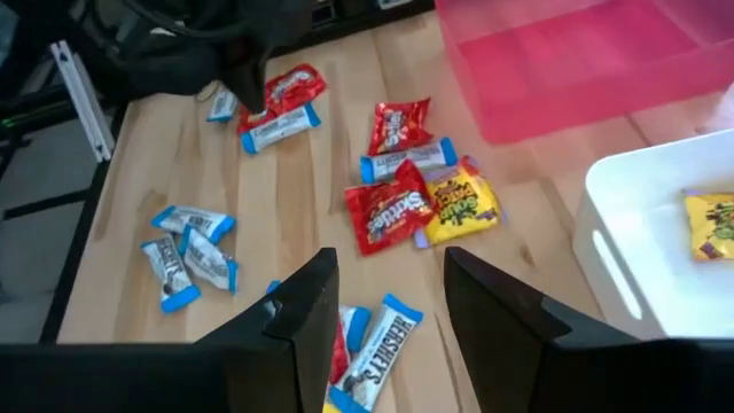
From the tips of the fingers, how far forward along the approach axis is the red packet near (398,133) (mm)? 287
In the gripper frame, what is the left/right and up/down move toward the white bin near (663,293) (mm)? 201 right, 95 down
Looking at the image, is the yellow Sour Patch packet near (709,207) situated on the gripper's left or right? right
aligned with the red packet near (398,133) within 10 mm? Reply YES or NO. NO
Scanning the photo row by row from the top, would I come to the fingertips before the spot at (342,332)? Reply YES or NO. YES
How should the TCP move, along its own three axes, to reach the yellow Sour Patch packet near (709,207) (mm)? 236 right, 39 down, 150 forward
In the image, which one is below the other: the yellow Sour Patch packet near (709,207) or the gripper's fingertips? the gripper's fingertips
